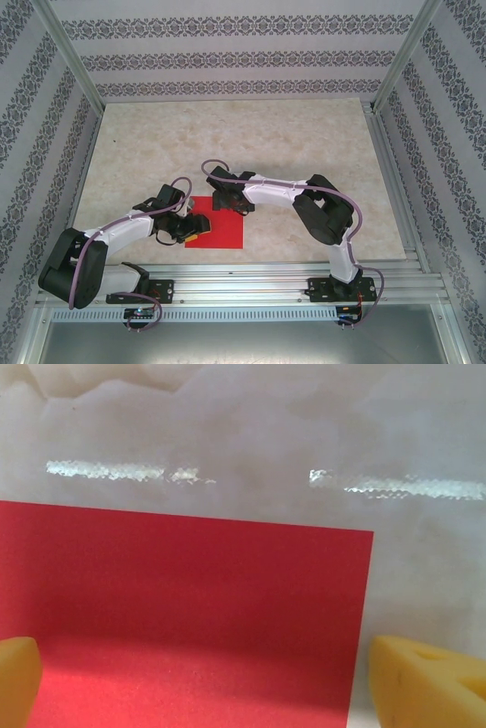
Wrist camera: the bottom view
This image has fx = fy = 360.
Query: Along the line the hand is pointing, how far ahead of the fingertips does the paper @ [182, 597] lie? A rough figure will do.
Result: approximately 0.01 metres
